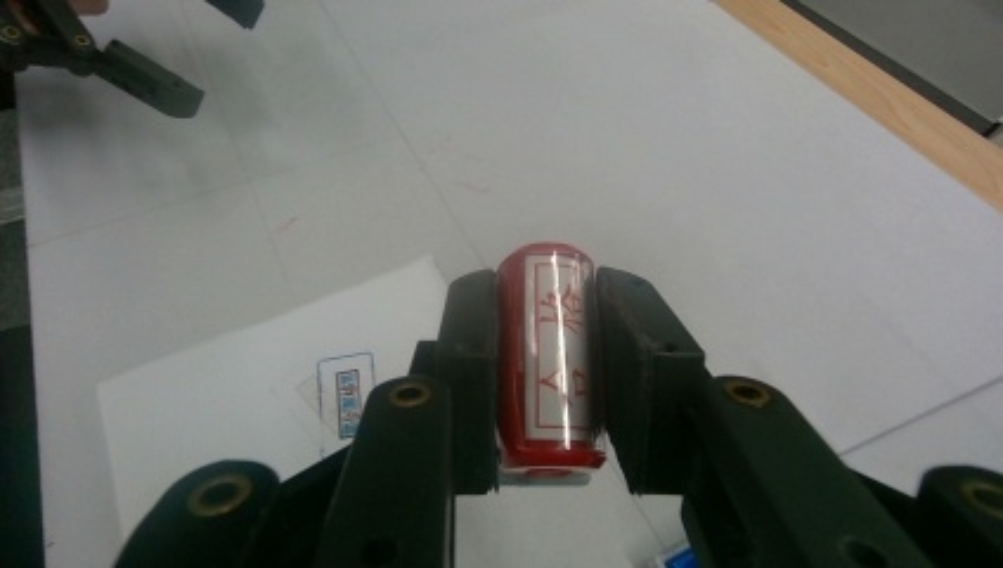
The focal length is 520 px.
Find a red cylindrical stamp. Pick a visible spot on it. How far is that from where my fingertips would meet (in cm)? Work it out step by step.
Where the fingertips would meet: pixel (541, 313), depth ≈ 11.2 cm
Red cylindrical stamp: pixel (547, 420), depth ≈ 8.2 cm
Forward = object depth − fingertip depth = 8.2 − 11.2 = -3.0 cm
Right of the fingertips ≈ -0.1 cm
Down from the fingertips ≈ 1.5 cm
Total distance = √(forward² + right² + down²) = √((-3.0)² + (-0.1)² + 1.5²) = 3.4 cm
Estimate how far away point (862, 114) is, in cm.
35.5
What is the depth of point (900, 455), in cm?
22.2
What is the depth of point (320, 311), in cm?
24.1
